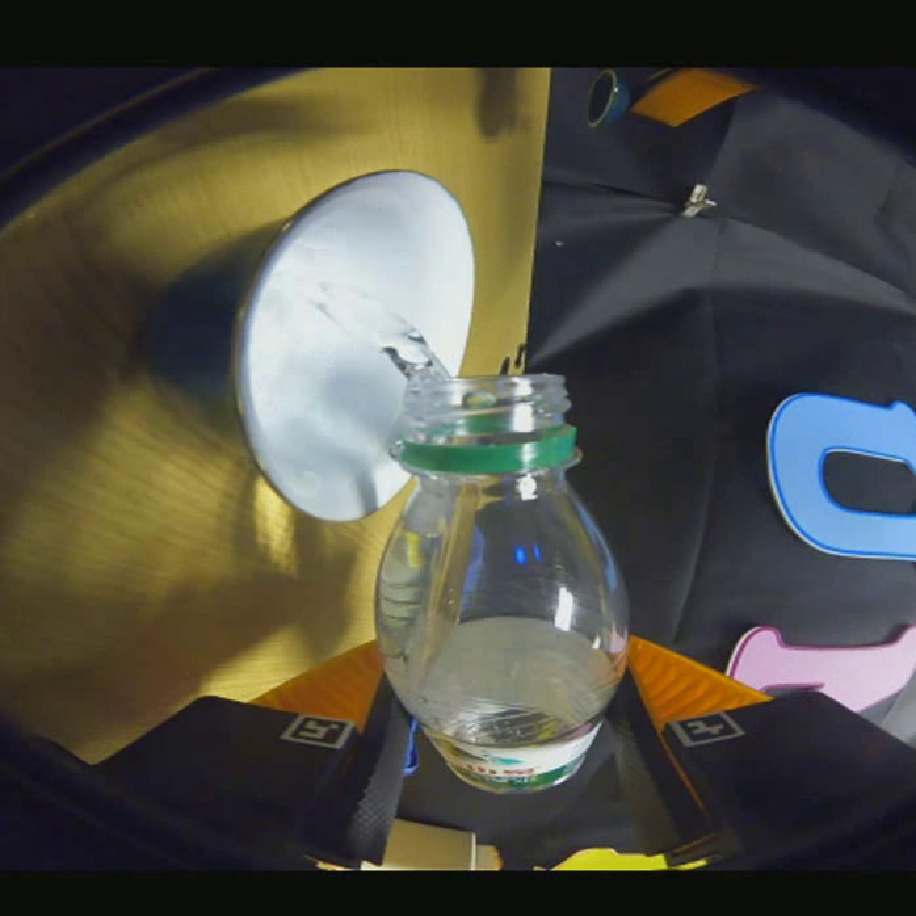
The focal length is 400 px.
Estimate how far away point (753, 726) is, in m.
0.061
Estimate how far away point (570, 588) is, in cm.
8.6
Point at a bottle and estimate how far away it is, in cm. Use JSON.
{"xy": [500, 592], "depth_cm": 8.3}
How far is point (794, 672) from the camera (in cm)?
29.9
